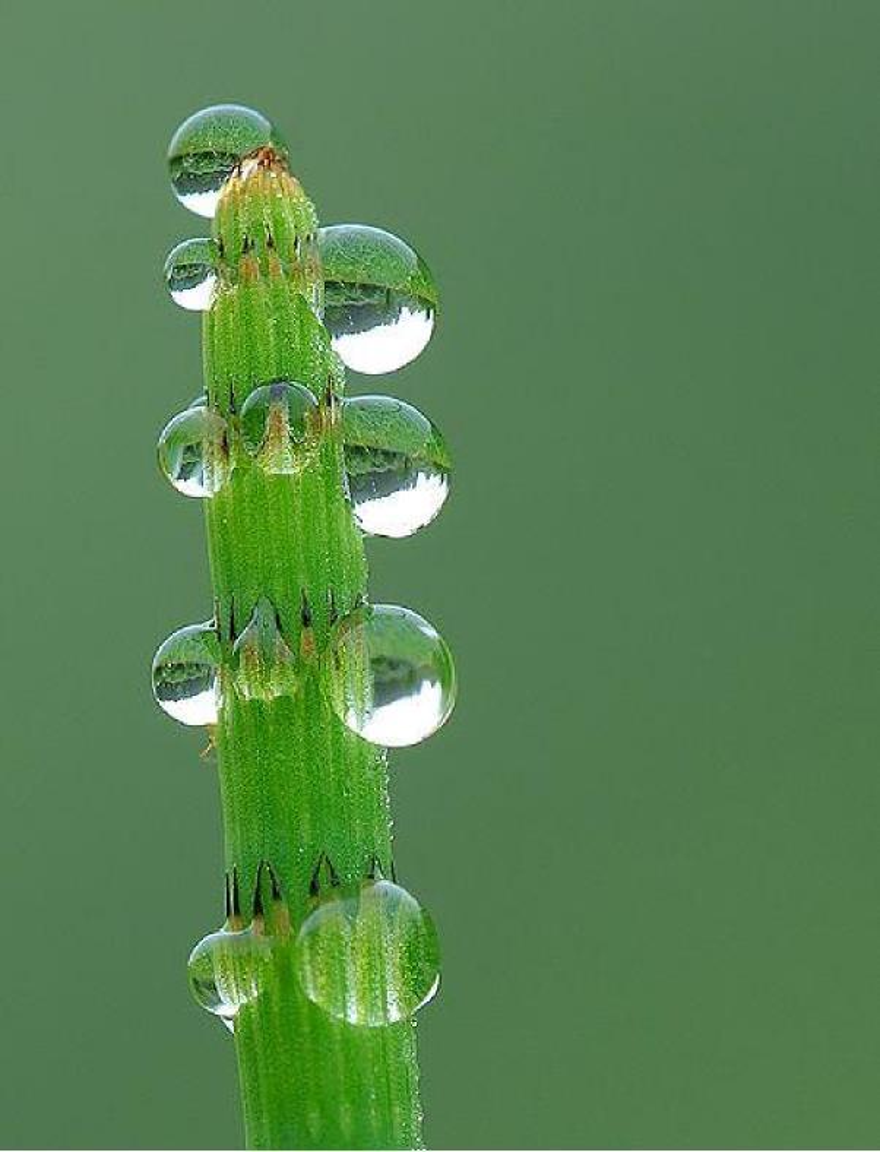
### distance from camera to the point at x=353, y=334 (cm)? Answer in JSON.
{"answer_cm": 6.5}

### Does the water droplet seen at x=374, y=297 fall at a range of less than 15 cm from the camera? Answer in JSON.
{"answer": true}

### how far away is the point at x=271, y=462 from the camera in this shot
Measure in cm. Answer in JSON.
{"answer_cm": 5.4}

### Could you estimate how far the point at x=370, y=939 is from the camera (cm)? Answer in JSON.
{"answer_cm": 5.3}

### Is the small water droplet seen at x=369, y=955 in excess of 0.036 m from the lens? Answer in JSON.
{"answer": true}

